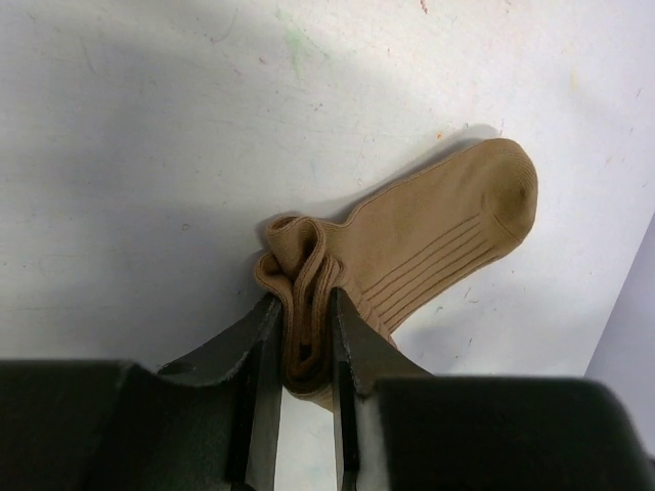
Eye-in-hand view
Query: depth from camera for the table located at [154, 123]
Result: 0.108 m
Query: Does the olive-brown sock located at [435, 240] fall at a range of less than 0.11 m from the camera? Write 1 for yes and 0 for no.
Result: 0
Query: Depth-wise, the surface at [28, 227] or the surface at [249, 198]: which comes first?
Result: The surface at [28, 227]
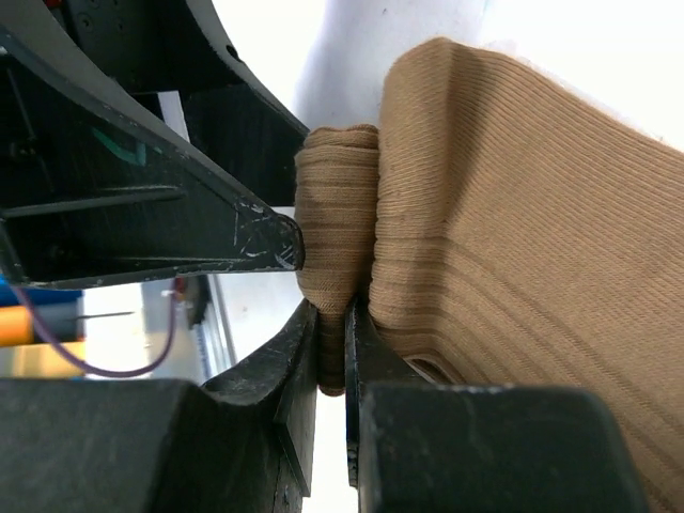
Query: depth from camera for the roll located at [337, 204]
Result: 0.125 m
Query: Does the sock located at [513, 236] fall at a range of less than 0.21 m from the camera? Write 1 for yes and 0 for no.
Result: 1
